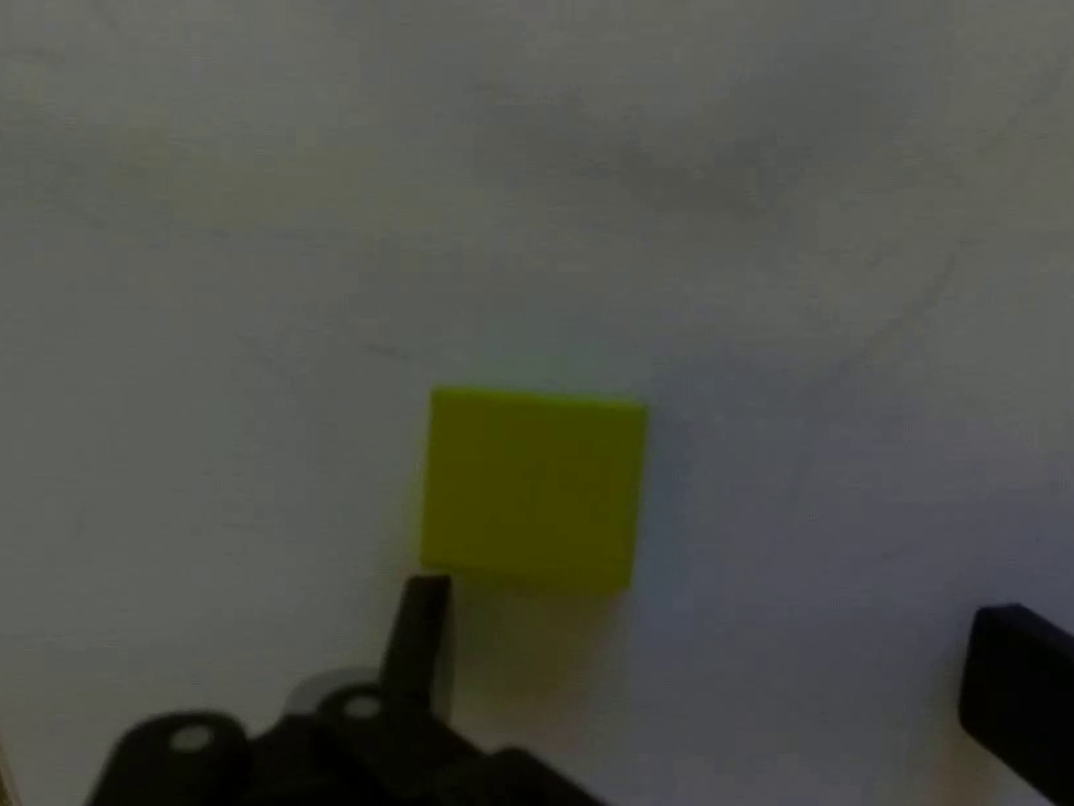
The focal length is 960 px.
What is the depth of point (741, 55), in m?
0.145
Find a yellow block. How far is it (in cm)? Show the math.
Pixel: (531, 492)
Endpoints: (423, 480), (640, 501)
Size in the image = √((640 - 423)² + (501 - 480)²) = 218 px
Actual size ≈ 3.3 cm
Depth = focal length × actual size / size in the image = 960 × 3.3 / 218 = 14.5 cm
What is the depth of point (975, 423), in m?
0.149
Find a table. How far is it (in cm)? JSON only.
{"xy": [186, 327], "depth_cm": 16.0}
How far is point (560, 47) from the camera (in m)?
0.148
